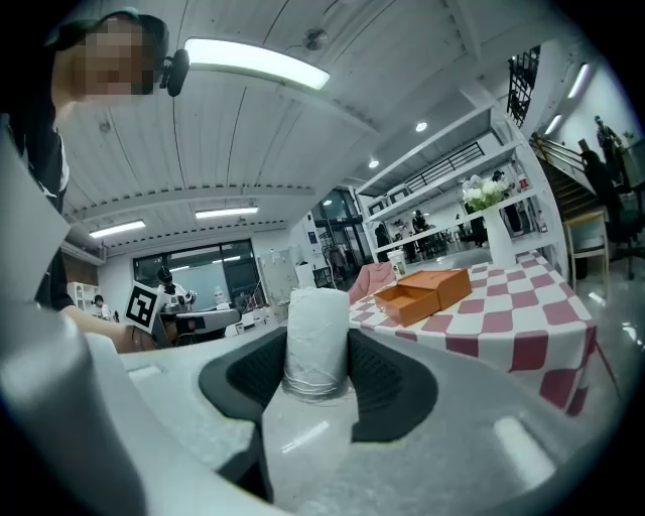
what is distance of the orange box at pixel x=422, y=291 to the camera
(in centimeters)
Depth: 44.0 centimeters.
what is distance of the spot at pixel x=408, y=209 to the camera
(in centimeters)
Depth: 196.3 centimeters.
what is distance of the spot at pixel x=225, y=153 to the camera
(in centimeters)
Depth: 172.3 centimeters.
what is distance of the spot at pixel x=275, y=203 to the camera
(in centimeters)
Depth: 370.4 centimeters.
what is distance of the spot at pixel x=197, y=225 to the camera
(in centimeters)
Depth: 319.9 centimeters.
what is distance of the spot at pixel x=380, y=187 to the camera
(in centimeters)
Depth: 203.9 centimeters.
